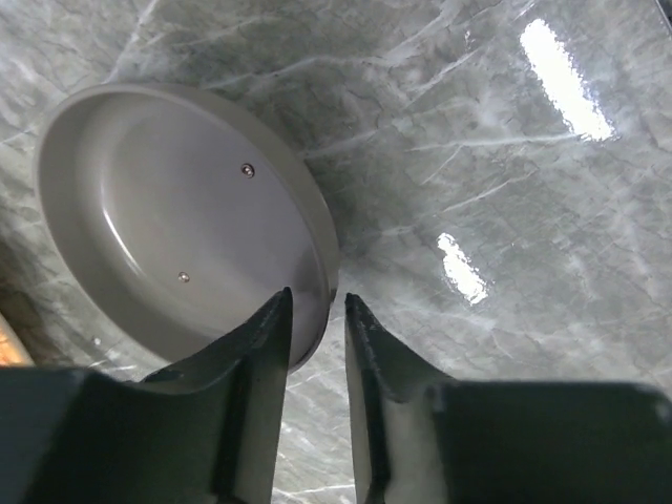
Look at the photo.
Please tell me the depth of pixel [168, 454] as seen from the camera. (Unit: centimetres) 5.2cm
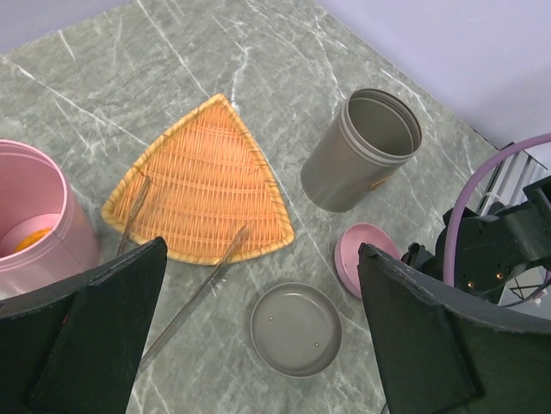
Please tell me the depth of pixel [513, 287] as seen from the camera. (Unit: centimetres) 55.2cm
